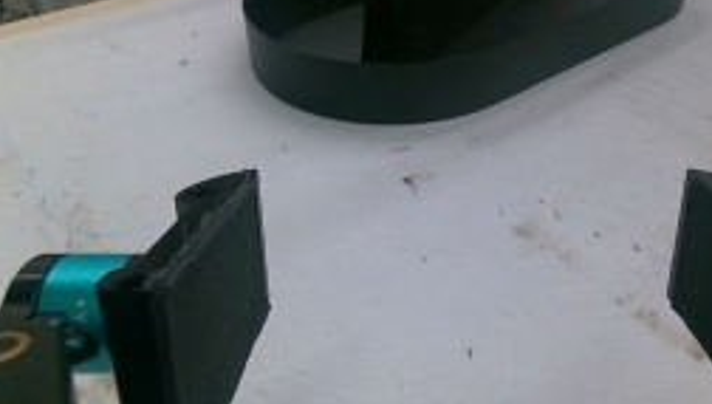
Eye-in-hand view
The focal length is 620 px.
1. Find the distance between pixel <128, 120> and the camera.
Around 29.3 centimetres.
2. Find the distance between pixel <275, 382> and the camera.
Around 17.8 centimetres.
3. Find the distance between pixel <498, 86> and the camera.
Around 28.0 centimetres.
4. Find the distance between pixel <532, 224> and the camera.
Around 22.2 centimetres.
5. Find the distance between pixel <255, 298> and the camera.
Around 10.0 centimetres.
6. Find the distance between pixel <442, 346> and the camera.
Around 18.3 centimetres.
